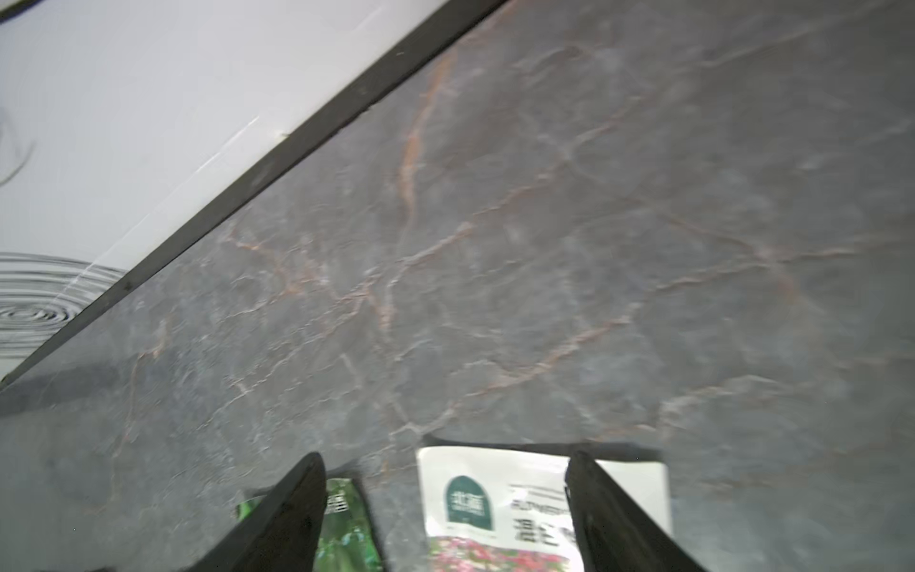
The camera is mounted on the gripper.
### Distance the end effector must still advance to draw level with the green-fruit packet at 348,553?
4.2 cm

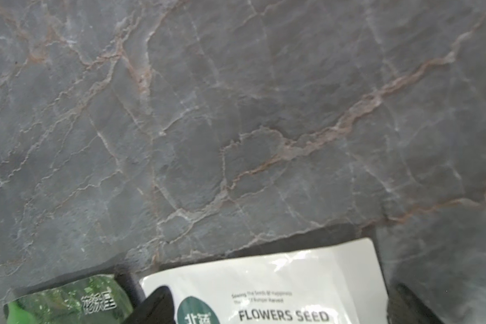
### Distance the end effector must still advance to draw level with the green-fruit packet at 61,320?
4.0 cm

